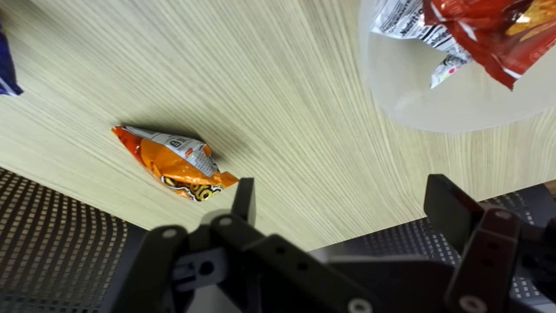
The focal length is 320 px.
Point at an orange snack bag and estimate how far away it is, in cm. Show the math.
Position in the image: (177, 161)
Endpoints: (154, 177), (191, 137)
Size in pixels = sqrt((191 - 154)^2 + (177 - 137)^2) = 54 px
Real size ≈ 5.5 cm
Depth = focal length * real size / size in pixels = 320 * 5.5 / 54 = 32.6 cm
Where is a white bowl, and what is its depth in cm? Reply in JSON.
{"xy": [451, 110], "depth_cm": 26.3}
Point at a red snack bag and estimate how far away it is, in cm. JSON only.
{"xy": [490, 34], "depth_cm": 17.4}
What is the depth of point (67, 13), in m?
0.238
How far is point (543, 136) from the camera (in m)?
0.428
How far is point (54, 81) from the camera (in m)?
0.282
